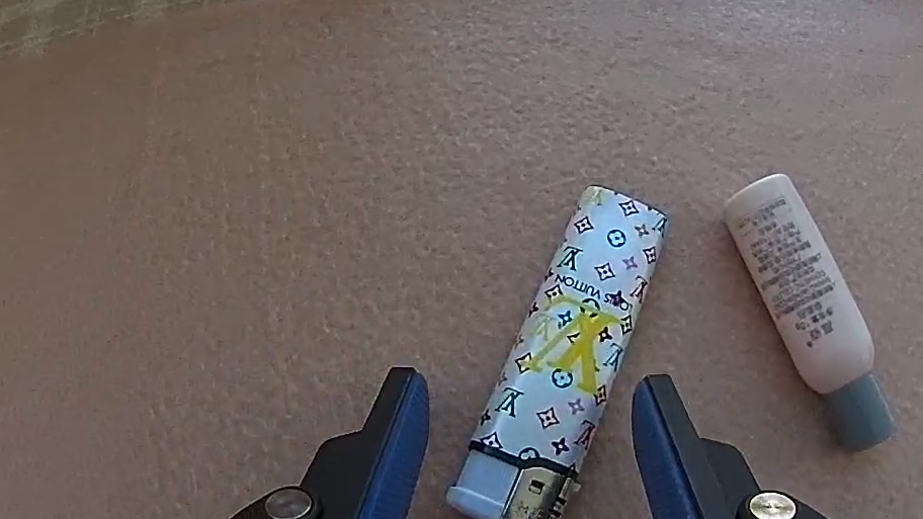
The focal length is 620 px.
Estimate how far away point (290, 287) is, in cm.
13.8
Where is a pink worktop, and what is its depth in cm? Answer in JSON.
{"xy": [122, 261], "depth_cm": 13.4}
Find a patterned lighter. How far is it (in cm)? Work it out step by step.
Position in the image: (563, 362)
Edges: (514, 342), (613, 384)
Span in pixels = √((613 − 514)² + (384 − 342)²) = 108 px
Physical span ≈ 2.3 cm
Depth = focal length × physical span / span in pixels = 620 × 2.3 / 108 = 13.2 cm
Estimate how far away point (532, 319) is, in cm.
13.5
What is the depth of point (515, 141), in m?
0.164
